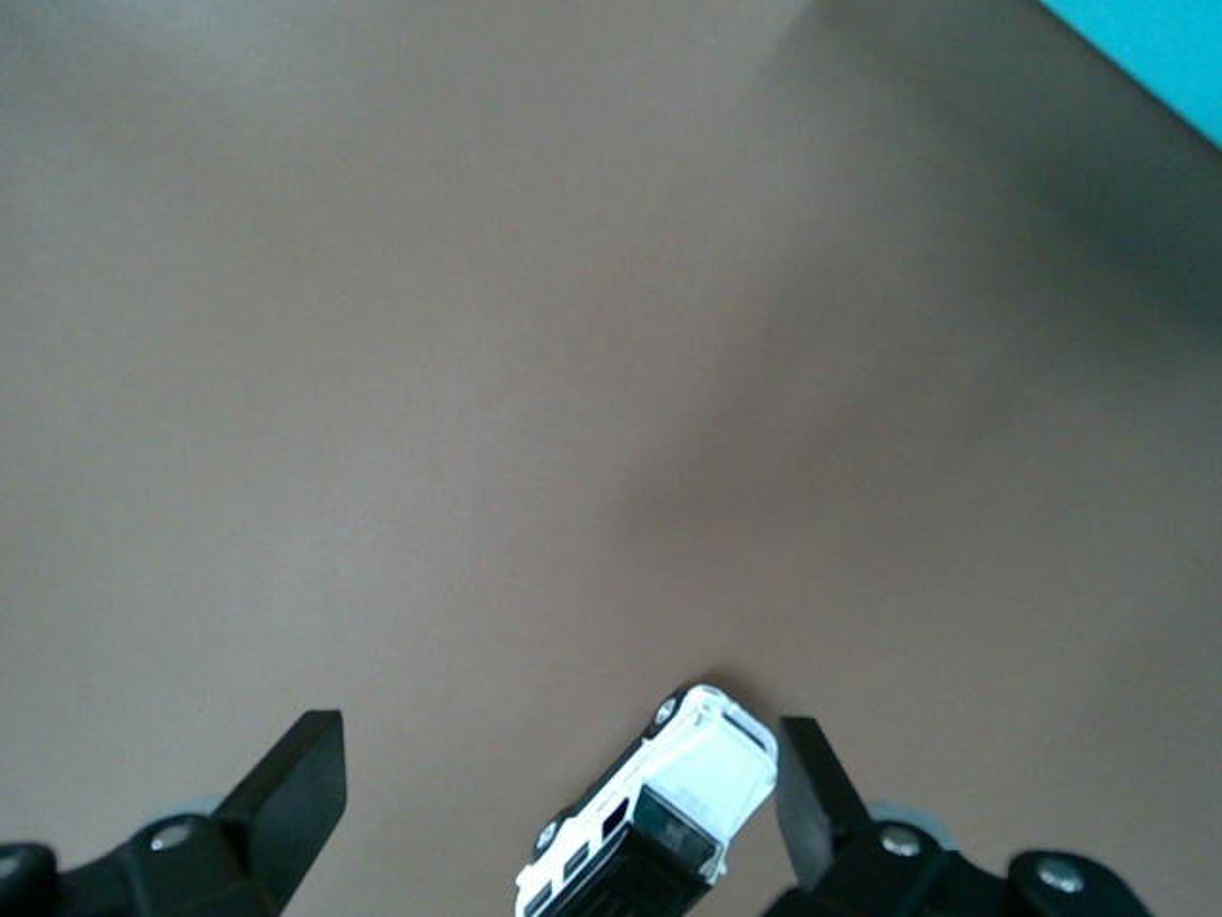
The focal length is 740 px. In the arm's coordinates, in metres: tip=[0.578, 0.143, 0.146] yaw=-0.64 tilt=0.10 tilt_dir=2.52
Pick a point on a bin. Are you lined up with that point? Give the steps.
Bin: pixel (1144, 48)
Spot straight below the gripper: (621, 561)
Error right in the image ~ 0.186 m
Error up in the image ~ 0.189 m
Image right, in the arm's axes = (cos(yaw), sin(yaw)) = (cos(-0.64), sin(-0.64)) = (0.802, -0.597)
Image up, in the arm's axes = (-sin(yaw), cos(yaw)) = (0.597, 0.802)
Move = error right * image right + error up * image up = 0.186 * (0.802, -0.597) + 0.189 * (0.597, 0.802) = (0.262, 0.041) m
Target = tip + move = (0.578, 0.143) + (0.262, 0.041) = (0.840, 0.184) m
Distance to move = sqrt(0.262**2 + 0.041**2) = 0.265 m
Lined up (within 0.02 m)? 0.265 >= 0.02, so no
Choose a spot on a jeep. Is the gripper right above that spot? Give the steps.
Jeep: pixel (652, 805)
Spot straight below the gripper: (621, 561)
Error right in the image ~ 0.014 m
Error up in the image ~ -0.088 m
Image right, in the arm's axes = (cos(yaw), sin(yaw)) = (cos(-0.64), sin(-0.64)) = (0.802, -0.597)
Image up, in the arm's axes = (-sin(yaw), cos(yaw)) = (0.597, 0.802)
Move = error right * image right + error up * image up = 0.014 * (0.802, -0.597) + (-0.088) * (0.597, 0.802) = (-0.041, -0.079) m
Target = tip + move = (0.578, 0.143) + (-0.041, -0.079) = (0.537, 0.064) m
Distance to move = sqrt((-0.041)**2 + (-0.079)**2) = 0.089 m
Lined up (within 0.02 m)? 0.089 >= 0.02, so no
